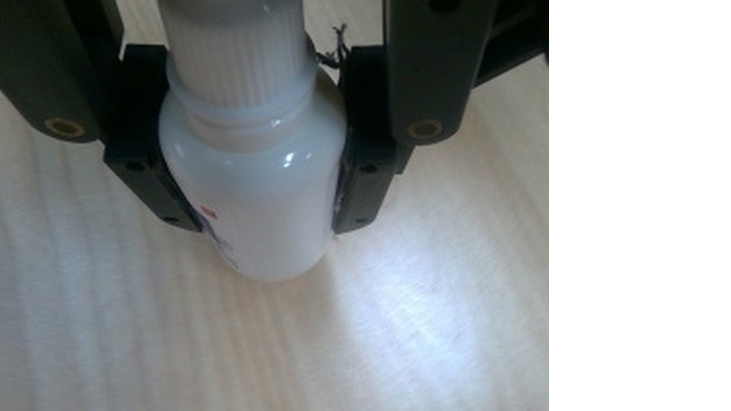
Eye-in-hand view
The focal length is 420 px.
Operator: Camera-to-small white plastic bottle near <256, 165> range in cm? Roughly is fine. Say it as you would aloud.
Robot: Seven centimetres.
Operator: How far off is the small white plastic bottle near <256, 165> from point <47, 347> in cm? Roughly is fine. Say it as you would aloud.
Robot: Nine centimetres.
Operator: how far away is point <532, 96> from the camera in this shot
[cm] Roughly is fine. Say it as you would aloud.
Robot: Fifteen centimetres.
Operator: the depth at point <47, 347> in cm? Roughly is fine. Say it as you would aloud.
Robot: Twelve centimetres.
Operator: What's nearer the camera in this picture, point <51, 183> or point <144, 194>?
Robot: Point <144, 194>.
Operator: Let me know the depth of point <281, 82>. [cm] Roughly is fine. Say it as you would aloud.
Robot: Six centimetres.
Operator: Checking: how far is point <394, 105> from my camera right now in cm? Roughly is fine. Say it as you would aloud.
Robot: Seven centimetres.
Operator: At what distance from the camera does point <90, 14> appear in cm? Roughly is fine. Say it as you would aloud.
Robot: Seven centimetres.
